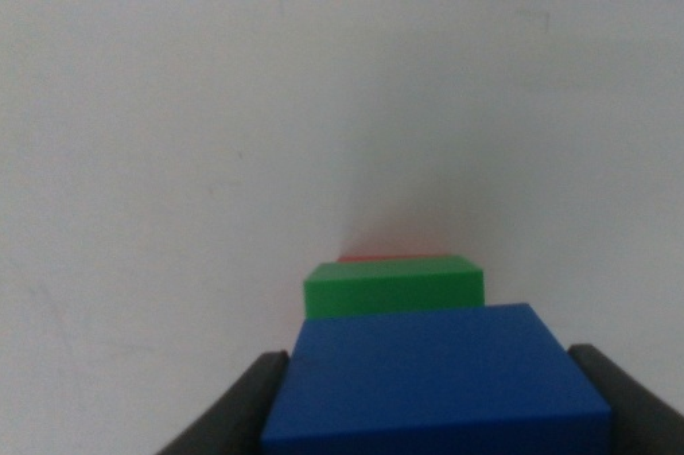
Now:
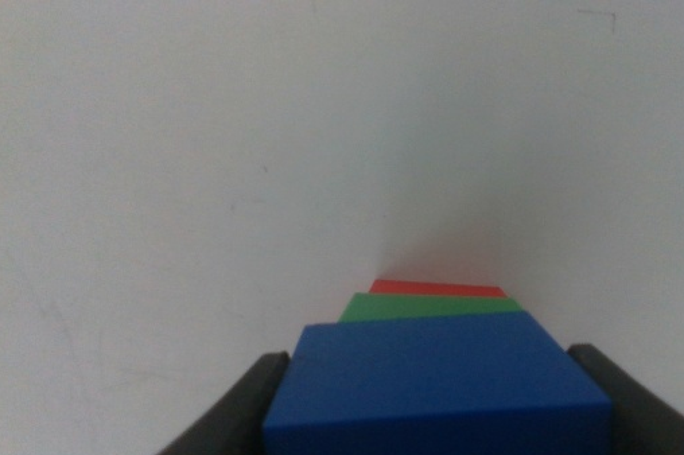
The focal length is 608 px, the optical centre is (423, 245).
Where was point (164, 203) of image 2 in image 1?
[145, 188]
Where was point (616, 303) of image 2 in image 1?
[558, 266]
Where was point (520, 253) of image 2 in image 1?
[472, 224]
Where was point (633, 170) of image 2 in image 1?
[569, 147]
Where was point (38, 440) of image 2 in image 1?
[30, 413]
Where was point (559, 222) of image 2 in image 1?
[505, 196]
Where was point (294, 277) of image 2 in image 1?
[267, 253]
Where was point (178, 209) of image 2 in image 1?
[157, 193]
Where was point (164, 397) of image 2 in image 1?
[149, 368]
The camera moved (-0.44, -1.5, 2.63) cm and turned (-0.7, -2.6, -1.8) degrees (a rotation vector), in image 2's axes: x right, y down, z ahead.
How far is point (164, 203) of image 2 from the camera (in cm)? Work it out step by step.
Same point in image 1: (145, 188)
Lens distortion: small
With the camera's turn undone = (145, 188) rotated by (0.7, 2.6, 1.8) degrees = (179, 174)
Disparity in y = 174 − 203 = -29 px
Pixels from centre = 174 − 245 = -71 px
Depth = (focal length × move down − pixels from centre × move ahead) / disparity = (608 × (-1.5) − (-71) × 2.63) / (-29) = (-912 − (-186.73)) / (-29) = -725.27 / (-29) = 25.0 cm
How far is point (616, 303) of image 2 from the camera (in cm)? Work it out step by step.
Same point in image 1: (558, 266)
Lens distortion: small
With the camera's turn undone = (558, 266) rotated by (0.7, 2.6, 1.8) degrees = (587, 263)
Disparity in y = 263 − 303 = -40 px
Pixels from centre = 263 − 245 = 18 px
Depth = (focal length × move down − pixels from centre × move ahead) / disparity = (608 × (-1.5) − 18 × 2.63) / (-40) = (-912 − 47.34) / (-40) = -959.34 / (-40) = 24.0 cm
